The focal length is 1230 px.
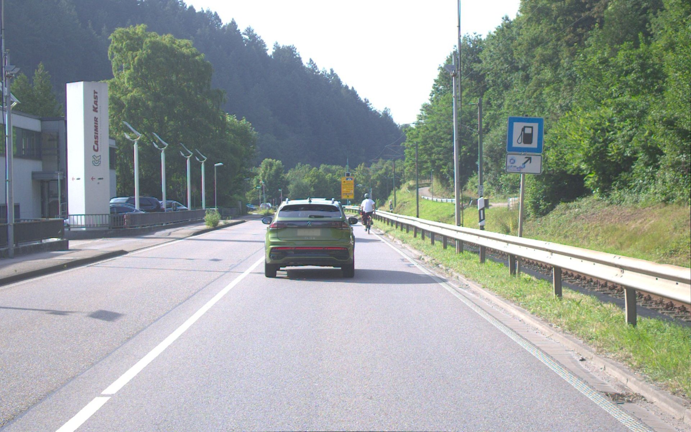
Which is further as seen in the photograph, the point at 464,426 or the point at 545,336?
the point at 545,336

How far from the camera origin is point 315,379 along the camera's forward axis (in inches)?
410

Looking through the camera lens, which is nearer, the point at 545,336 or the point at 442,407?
the point at 442,407

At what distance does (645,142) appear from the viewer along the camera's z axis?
180ft

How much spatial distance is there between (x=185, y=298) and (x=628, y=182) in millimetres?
43720

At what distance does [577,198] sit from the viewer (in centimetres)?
6849

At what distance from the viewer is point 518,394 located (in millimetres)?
9698

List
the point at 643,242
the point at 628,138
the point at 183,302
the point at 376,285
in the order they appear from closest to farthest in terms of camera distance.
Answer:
the point at 183,302, the point at 376,285, the point at 643,242, the point at 628,138

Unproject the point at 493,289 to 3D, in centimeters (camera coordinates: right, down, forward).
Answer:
(241, 125, 1977)

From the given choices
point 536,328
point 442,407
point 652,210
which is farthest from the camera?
point 652,210

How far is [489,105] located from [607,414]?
2607 inches

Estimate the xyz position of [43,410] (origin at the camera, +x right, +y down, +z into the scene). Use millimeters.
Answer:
(-2150, 1419, 8846)

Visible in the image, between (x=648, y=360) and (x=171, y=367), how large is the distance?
419 cm

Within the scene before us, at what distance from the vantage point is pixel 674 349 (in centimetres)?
1093

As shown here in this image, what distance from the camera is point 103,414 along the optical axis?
8625mm

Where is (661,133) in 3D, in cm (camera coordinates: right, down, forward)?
(1368, -332, 5299)

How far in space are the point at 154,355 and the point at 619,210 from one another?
46.7 metres

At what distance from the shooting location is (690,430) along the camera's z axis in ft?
27.1

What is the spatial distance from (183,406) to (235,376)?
160 centimetres

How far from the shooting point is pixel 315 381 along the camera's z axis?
10.3 m

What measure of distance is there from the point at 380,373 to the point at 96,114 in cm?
3972

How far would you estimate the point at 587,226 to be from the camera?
58349 millimetres

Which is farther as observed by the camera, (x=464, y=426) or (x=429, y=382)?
(x=429, y=382)
